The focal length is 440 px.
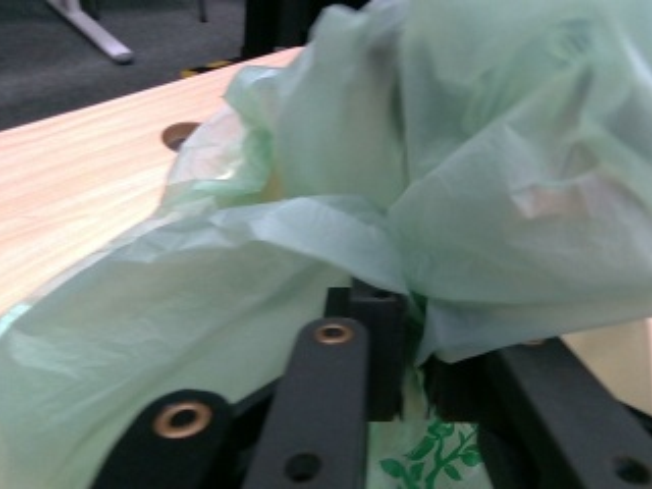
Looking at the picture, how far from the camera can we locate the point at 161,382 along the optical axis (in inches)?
4.13

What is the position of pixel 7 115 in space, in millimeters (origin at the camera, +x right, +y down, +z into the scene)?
(-910, -371, 1351)

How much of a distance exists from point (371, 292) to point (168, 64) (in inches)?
72.85

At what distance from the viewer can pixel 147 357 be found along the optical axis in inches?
4.16

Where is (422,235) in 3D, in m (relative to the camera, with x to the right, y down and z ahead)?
(0.017, -0.002, 0.078)

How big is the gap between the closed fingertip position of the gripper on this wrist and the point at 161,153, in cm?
32.7

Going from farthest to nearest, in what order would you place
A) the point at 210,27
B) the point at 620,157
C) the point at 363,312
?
the point at 210,27 → the point at 363,312 → the point at 620,157

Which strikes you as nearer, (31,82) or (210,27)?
(31,82)

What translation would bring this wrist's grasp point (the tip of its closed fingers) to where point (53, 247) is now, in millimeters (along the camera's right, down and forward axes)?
(-196, -6, 191)

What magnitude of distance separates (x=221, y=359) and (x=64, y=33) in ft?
6.633

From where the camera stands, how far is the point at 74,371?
4.22 inches

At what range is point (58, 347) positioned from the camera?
10.9cm

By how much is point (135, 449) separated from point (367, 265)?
1.90 inches

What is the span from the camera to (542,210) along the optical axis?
0.207 feet

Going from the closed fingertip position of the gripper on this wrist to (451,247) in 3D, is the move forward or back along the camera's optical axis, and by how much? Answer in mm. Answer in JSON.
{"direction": "back", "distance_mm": 37}

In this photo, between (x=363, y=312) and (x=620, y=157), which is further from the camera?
(x=363, y=312)

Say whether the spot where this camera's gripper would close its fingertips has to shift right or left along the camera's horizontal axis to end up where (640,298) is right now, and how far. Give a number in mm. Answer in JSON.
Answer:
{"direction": "right", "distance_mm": 27}

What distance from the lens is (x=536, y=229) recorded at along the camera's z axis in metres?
0.064

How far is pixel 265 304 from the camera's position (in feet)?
0.343

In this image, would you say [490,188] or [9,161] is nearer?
[490,188]

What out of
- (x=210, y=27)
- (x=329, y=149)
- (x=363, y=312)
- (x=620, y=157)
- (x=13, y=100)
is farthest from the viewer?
(x=210, y=27)

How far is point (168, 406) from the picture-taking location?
0.203ft

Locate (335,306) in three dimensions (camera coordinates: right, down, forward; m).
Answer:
(0.002, 0.012, 0.085)

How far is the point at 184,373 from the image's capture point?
10.5 centimetres

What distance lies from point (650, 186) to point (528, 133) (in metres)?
0.018

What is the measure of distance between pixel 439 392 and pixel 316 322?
2.7 centimetres

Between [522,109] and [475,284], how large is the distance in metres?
0.030
